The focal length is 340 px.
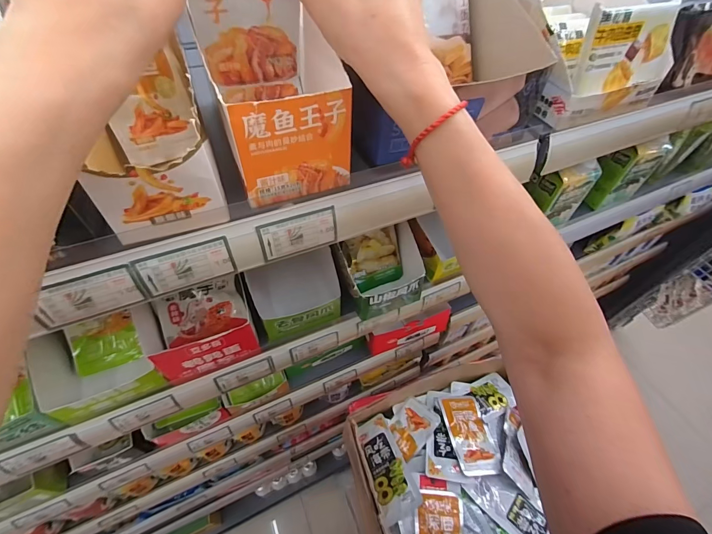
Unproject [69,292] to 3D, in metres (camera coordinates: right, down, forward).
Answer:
(-0.189, 0.017, 0.224)

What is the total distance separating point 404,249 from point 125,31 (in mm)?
344

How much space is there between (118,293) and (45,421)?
0.201 metres

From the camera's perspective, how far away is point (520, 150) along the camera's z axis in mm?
339

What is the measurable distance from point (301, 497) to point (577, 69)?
1411mm

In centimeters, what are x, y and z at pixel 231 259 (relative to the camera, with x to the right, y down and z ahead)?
(-9.6, -0.5, 26.0)

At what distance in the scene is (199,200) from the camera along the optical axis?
0.749 feet

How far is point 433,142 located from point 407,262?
9.97 inches

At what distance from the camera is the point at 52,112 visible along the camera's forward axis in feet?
0.427

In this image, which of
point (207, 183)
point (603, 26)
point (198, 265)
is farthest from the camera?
point (603, 26)

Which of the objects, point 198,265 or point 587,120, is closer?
point 198,265

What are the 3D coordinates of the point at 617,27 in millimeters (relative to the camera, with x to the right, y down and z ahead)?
(232, -213, 303)

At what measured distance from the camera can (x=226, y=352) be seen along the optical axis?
35.9cm

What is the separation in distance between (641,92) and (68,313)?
1.799 feet

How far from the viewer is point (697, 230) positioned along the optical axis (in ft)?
3.262

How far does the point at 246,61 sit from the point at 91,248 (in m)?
0.188

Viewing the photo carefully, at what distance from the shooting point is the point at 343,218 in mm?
284

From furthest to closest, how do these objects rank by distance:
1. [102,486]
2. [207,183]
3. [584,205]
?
[584,205] → [102,486] → [207,183]

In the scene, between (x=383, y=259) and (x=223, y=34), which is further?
(x=383, y=259)

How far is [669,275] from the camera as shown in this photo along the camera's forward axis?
3.819 ft

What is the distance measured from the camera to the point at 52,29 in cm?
13.2

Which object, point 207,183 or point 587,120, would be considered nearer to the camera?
point 207,183

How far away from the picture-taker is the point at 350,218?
0.286m
